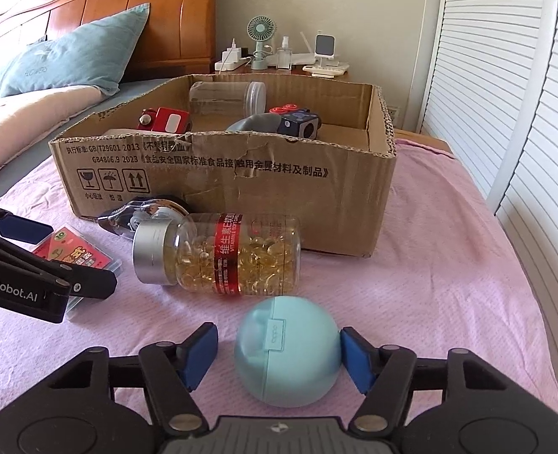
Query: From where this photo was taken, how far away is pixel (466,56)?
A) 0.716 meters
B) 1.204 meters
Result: A
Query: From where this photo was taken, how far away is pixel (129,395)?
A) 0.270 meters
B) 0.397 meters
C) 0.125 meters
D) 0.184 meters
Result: C
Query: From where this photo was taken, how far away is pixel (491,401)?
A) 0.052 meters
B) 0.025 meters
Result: A
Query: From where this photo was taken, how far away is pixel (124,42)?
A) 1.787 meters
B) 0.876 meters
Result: B
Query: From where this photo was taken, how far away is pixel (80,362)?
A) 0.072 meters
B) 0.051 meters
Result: A
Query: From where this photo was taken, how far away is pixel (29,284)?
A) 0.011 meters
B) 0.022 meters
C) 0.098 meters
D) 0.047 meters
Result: C
